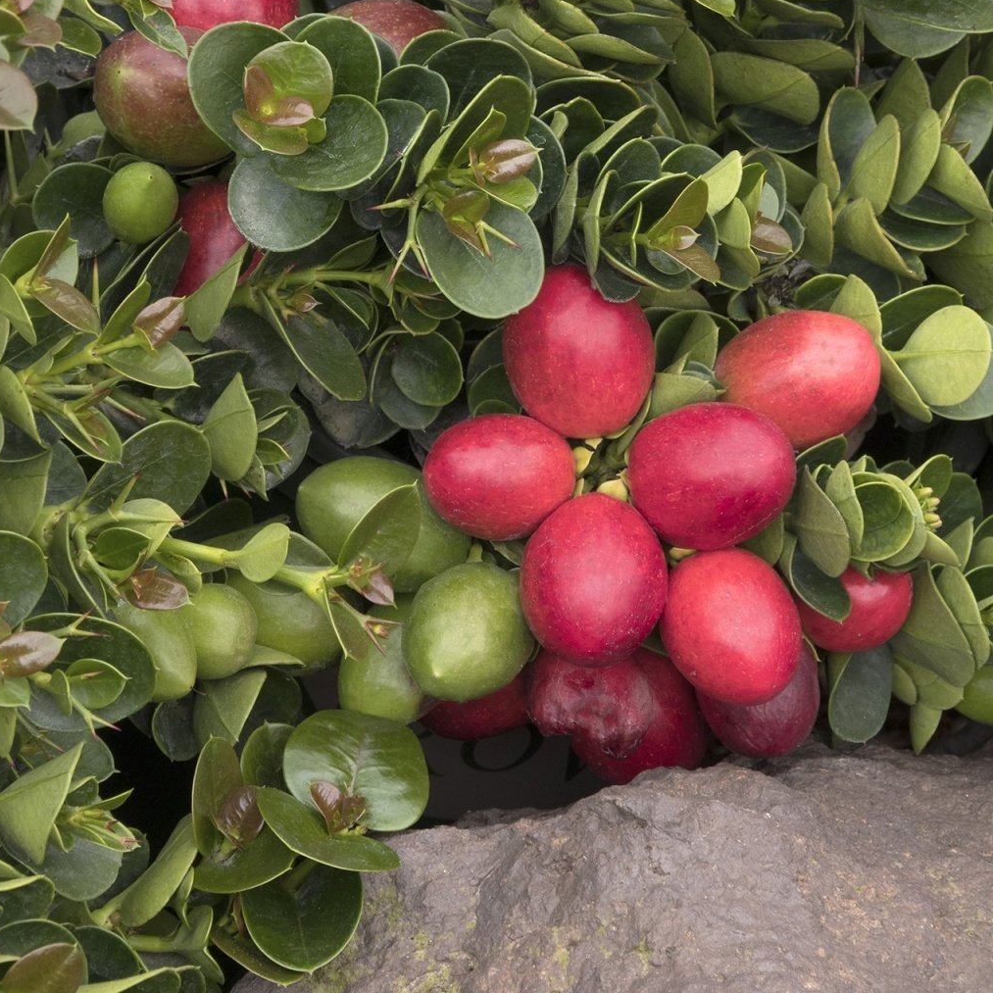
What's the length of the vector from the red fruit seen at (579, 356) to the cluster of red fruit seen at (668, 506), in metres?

Straight line: 0.041 m.

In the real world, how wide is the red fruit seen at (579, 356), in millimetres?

Around 36 mm across.

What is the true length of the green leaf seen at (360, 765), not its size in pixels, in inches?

Somewhere around 1.4 in.

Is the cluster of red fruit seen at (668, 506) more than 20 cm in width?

No

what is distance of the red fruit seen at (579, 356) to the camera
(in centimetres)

Estimated at 49.6 cm.

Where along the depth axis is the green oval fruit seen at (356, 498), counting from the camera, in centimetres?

51.5 cm.

